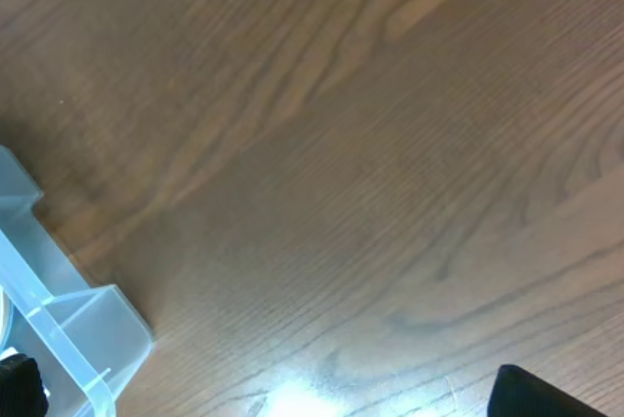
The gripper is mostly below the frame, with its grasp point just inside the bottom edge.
> So is the container at (77,328) left of the fingers, or right of them? Tell me briefly.
left
> How far ahead, along the approach direction, is the container at (77,328) from the gripper fingers? Tell me briefly.
180 mm more.
